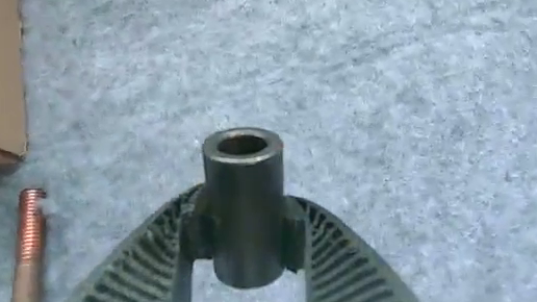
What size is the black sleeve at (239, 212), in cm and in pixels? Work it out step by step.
Actual size ≈ 3.8 cm
Endpoints: (239, 128), (239, 287)
Size in pixels = 287 - 128 = 159 px
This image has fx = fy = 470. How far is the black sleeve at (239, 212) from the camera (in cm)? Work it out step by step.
Distance from the camera = focal length · actual size / size in pixels = 470 · 3.8 / 159 = 11.2 cm
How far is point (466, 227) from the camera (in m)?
0.165
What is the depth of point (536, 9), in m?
0.188
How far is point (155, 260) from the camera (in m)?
0.095
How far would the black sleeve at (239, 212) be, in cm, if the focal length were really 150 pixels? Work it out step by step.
Distance from the camera = focal length · actual size / size in pixels = 150 · 3.8 / 159 = 3.6 cm
